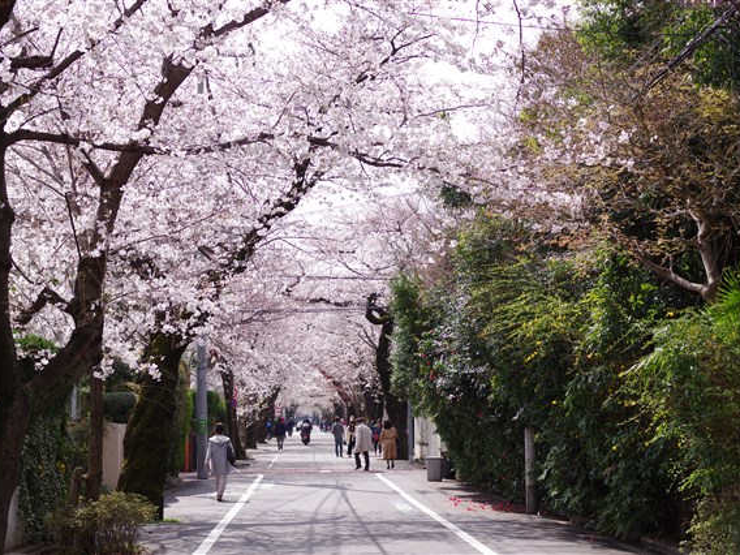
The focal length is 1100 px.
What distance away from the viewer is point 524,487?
72.7 feet

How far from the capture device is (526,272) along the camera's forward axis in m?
19.1

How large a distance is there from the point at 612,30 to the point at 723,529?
7.76 meters

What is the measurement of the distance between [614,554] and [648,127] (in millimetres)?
5498

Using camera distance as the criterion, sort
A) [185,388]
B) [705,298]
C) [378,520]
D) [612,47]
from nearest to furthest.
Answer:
[705,298] < [612,47] < [378,520] < [185,388]

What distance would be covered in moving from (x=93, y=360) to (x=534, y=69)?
8.79 meters

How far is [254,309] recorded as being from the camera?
38241 mm

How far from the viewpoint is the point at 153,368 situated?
64.1 feet

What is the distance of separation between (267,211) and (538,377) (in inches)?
210

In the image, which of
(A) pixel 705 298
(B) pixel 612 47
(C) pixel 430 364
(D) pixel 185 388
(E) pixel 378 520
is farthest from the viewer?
(D) pixel 185 388

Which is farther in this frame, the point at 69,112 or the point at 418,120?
the point at 418,120

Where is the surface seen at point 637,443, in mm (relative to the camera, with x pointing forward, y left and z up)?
(15345, -3727, -2312)

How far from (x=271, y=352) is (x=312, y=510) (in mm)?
27341

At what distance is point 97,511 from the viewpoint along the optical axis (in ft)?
45.1

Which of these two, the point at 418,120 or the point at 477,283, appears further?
the point at 477,283

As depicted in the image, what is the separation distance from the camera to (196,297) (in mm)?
19665

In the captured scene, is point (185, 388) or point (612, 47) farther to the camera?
point (185, 388)

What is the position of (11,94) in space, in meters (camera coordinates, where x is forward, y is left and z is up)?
(11.09, 3.62, 1.84)

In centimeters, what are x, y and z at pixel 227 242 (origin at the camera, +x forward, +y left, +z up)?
(2056, 266, 64)

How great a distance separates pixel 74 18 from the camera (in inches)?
454

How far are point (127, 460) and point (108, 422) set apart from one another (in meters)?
4.49

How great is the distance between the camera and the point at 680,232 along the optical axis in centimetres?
1369

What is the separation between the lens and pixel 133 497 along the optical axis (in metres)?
15.0
